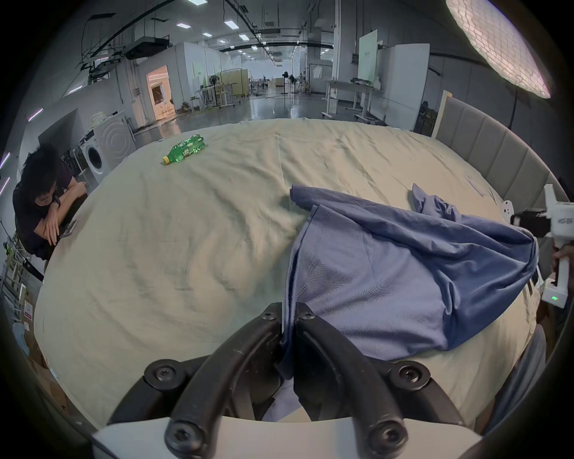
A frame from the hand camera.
camera depth of point <221, 111> ... 359.2 cm
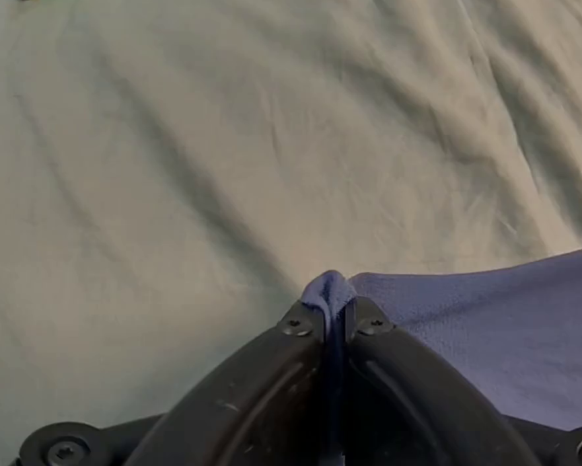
camera depth of point <421, 213> ... 14.4 cm
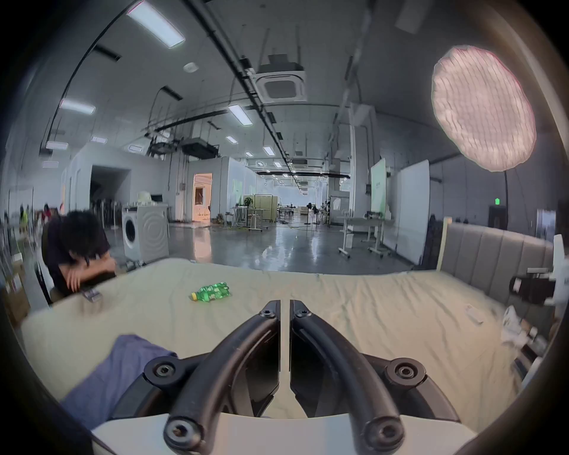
camera depth of point <374, 216> ... 318.8 cm
